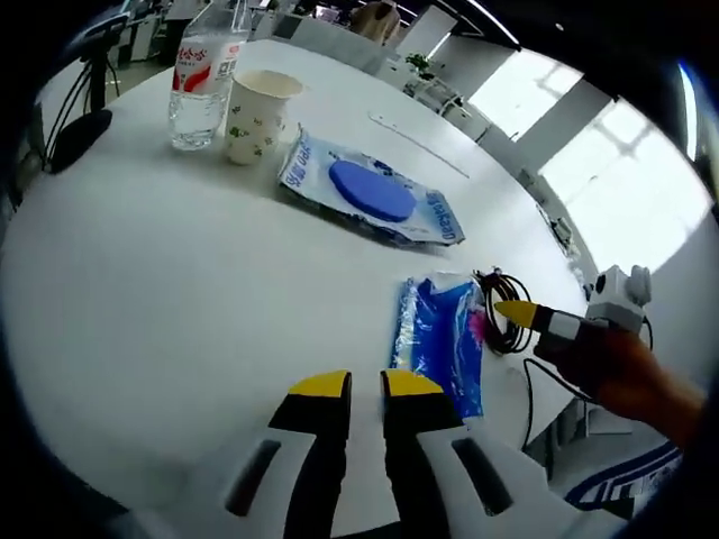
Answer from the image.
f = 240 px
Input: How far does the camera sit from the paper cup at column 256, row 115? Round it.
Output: 14 cm
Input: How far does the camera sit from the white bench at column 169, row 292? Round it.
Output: 11 cm
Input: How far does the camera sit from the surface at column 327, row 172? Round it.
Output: 23 cm
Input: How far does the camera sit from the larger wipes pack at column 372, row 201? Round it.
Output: 23 cm
